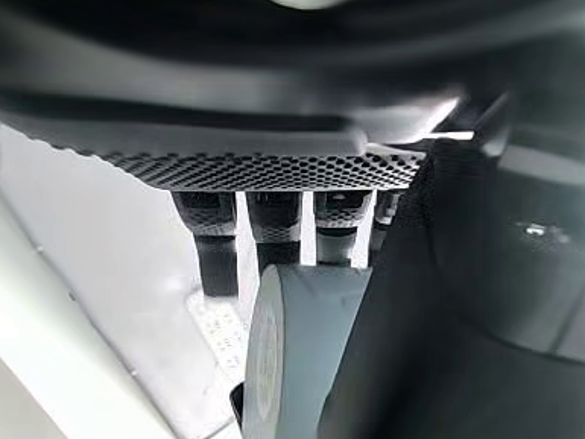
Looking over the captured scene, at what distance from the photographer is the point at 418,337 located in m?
0.063

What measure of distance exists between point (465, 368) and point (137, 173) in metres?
0.064

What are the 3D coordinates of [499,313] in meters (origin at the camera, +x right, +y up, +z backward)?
(0.026, -0.012, -0.056)

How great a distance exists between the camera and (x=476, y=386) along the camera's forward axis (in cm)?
5.9

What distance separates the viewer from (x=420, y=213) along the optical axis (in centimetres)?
6.6

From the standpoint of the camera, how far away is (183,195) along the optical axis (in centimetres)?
13.2

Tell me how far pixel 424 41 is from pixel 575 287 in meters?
0.033

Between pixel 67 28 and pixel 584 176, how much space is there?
0.198ft

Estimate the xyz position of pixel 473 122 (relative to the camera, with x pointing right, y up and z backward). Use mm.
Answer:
(23, 12, -59)

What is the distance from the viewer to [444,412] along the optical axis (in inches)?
2.41

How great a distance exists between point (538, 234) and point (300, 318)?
0.076 metres

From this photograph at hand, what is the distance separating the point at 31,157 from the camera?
66.5 centimetres

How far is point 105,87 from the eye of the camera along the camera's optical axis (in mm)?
59

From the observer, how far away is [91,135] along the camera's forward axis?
0.066 metres

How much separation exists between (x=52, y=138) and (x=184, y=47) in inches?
1.02

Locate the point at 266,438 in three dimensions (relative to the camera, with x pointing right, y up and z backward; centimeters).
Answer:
(-0.7, -5.7, -11.4)

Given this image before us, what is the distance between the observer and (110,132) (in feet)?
0.216

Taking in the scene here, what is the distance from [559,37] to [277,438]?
0.101 m
